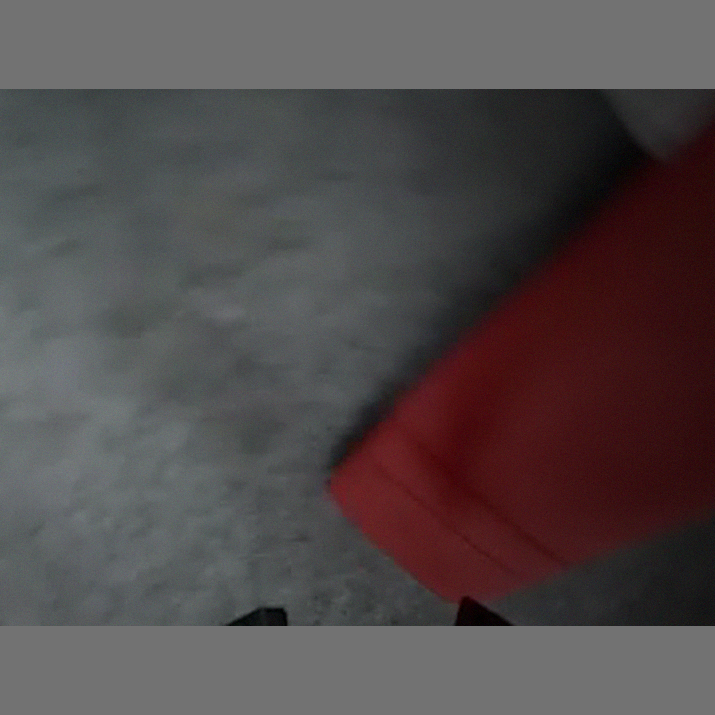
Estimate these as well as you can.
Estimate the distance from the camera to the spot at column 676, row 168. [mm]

134 mm

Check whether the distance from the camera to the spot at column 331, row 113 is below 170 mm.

yep

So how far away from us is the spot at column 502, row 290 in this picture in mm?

140 mm

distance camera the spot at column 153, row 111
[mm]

112 mm

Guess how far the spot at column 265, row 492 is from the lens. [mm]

149 mm

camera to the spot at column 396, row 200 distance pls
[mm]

126 mm

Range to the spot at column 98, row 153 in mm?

113 mm

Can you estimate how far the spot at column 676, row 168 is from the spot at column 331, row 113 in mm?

53 mm

